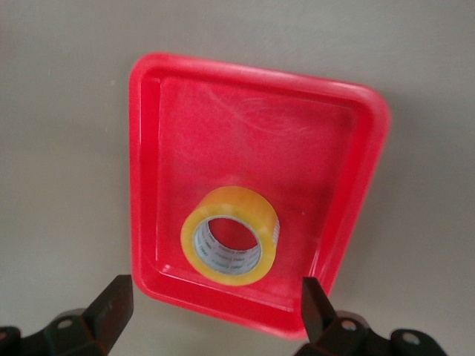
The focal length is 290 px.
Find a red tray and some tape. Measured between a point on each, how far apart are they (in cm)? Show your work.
Red tray: at (295, 139), depth: about 31.6 cm
Tape: at (226, 266), depth: about 35.8 cm
Difference in the image plane: about 17.2 cm
Depth difference = 35.8 - 31.6 = 4.2 cm
Straight-line distance = sqrt(difference in the image plane^2 + depth difference^2) = sqrt(17.2^2 + 4.2^2) = 17.7 cm
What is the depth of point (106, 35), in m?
0.321
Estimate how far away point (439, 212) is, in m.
0.312
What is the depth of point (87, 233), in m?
0.443
